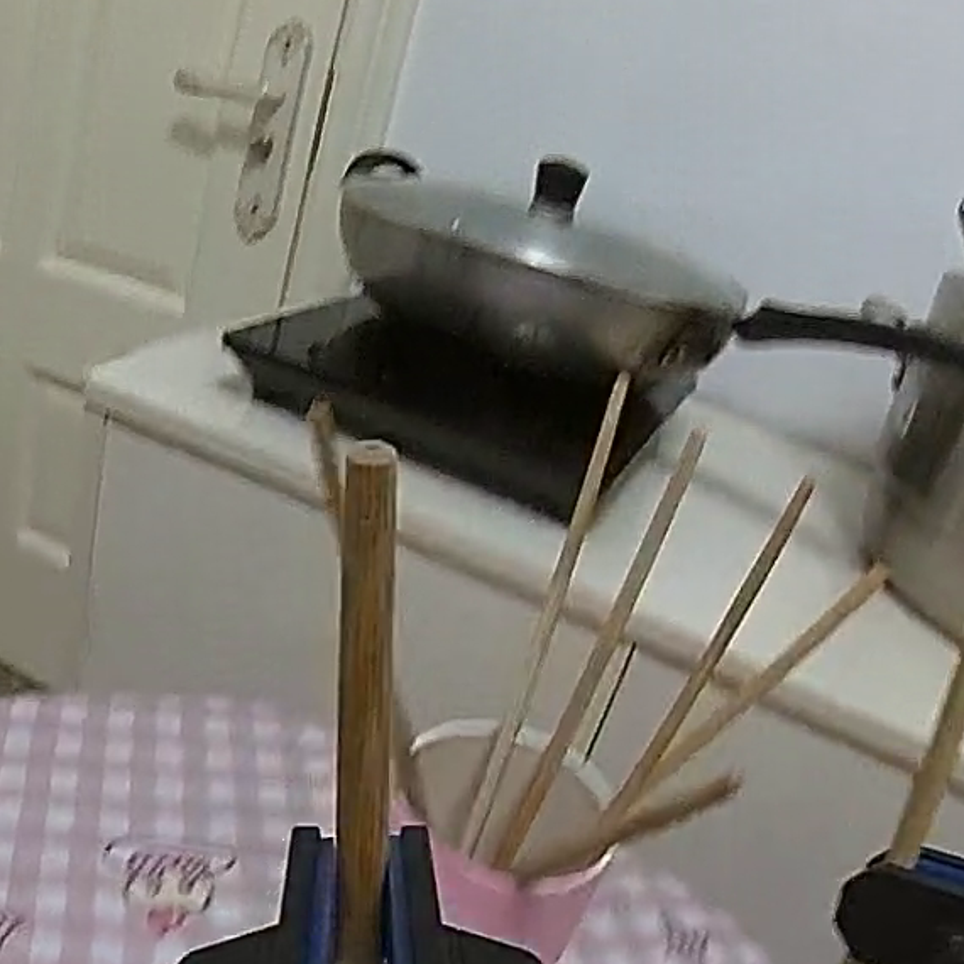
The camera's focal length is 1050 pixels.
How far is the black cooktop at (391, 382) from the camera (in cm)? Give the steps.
True size: about 25.2 cm
Edge pixels: (240, 326), (587, 456)
Apparent size = sqrt((587 - 240)^2 + (456 - 326)^2) = 371 px
Distance from the camera = focal length * true size / apparent size = 1050 * 25.2 / 371 = 71.3 cm
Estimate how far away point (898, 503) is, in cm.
66.7
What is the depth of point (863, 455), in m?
0.931
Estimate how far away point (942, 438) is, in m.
0.625
